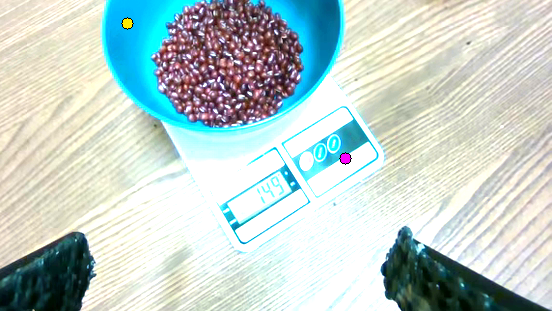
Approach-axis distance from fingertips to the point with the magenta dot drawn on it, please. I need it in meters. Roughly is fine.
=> around 0.17 meters
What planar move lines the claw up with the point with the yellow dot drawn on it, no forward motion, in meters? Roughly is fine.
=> left by 0.09 meters, up by 0.05 meters
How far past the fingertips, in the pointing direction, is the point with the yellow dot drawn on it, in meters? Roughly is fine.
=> around 0.18 meters
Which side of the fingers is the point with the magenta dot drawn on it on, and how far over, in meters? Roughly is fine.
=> right by 0.09 meters
